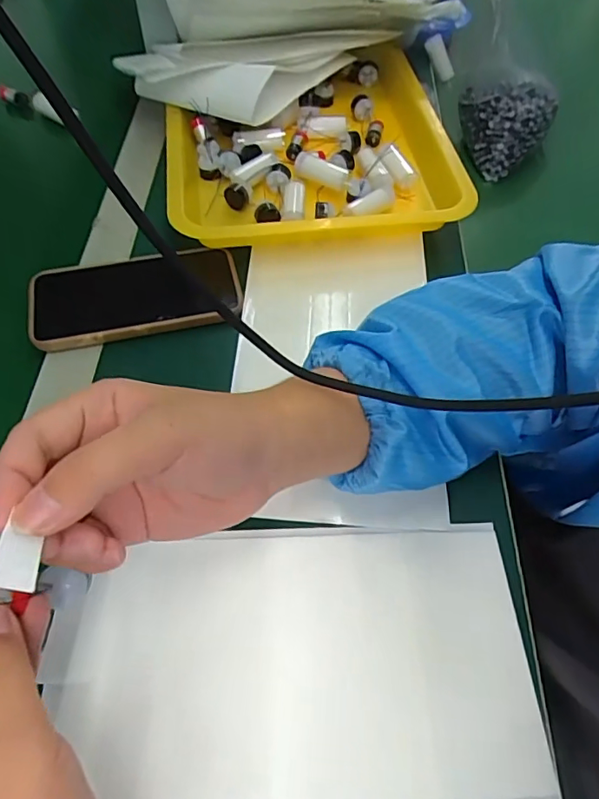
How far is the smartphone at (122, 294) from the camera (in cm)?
41.5
